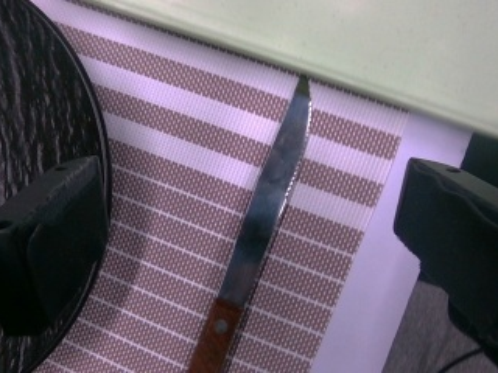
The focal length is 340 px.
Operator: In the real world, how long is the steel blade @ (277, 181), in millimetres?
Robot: 95 millimetres
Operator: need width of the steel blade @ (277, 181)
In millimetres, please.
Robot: 15 millimetres
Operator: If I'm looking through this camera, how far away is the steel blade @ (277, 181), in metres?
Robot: 0.149 metres
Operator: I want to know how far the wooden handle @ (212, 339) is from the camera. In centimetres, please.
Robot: 14.7 centimetres
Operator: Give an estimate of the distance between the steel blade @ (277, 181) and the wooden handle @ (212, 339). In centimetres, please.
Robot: 7.5 centimetres
